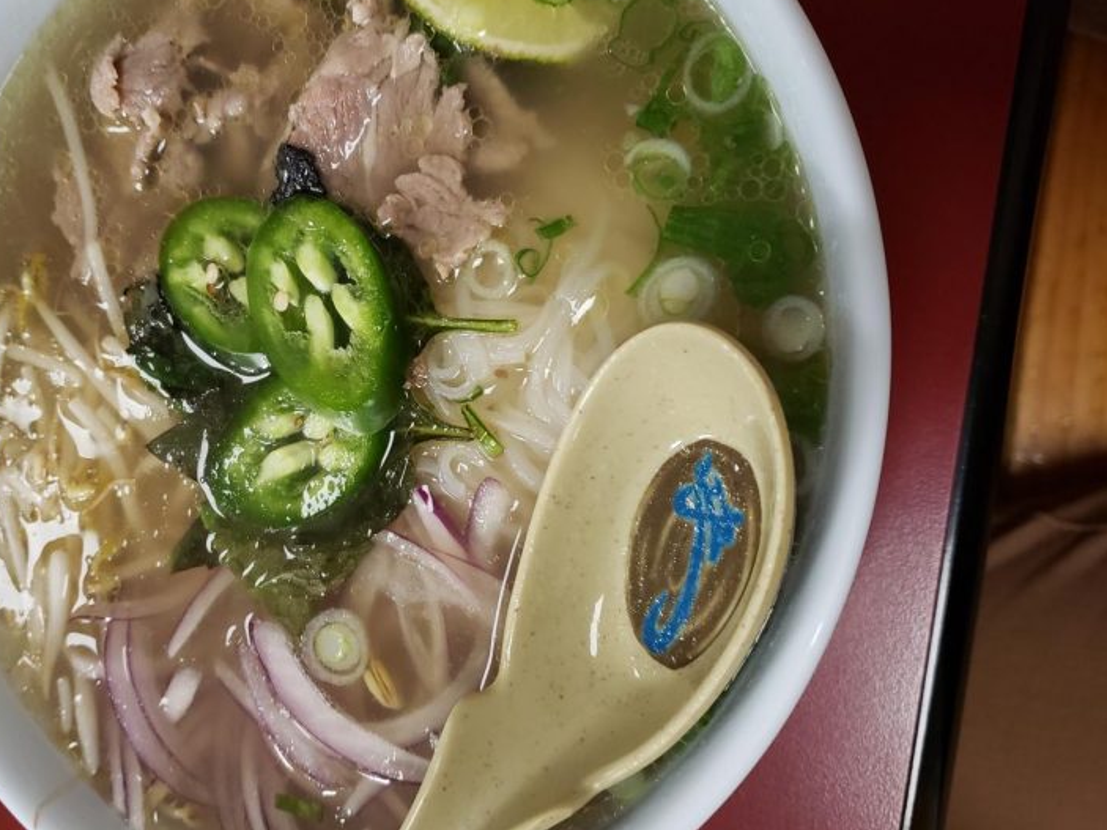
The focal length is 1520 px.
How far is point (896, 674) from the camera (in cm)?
29.5
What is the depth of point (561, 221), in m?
0.30
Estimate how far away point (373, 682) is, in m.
0.31
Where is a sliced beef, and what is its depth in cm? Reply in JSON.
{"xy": [377, 106], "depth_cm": 30.2}
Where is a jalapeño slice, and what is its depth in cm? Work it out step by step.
Pixel: (328, 312)
Edge pixels: (287, 202), (372, 429)
Span in the image = sqrt((372 - 287)**2 + (429 - 202)**2) = 242 px
Physical span ~ 4.6 cm
Distance from the camera = focal length * physical span / span in the image = 1520 * 4.6 / 242 = 28.9 cm
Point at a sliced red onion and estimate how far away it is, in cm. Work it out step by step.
Pixel: (142, 717)
Edge pixels: (107, 629), (186, 799)
Span in the image = sqrt((186 - 107)**2 + (799 - 629)**2) = 187 px
Physical span ~ 3.8 cm
Distance from the camera = focal length * physical span / span in the image = 1520 * 3.8 / 187 = 30.9 cm
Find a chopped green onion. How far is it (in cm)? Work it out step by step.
Pixel: (747, 246)
Edge pixels: (670, 214), (810, 268)
Span in the image = sqrt((810 - 670)**2 + (268 - 214)**2) = 150 px
Physical span ~ 2.8 cm
Distance from the camera = focal length * physical span / span in the image = 1520 * 2.8 / 150 = 28.4 cm
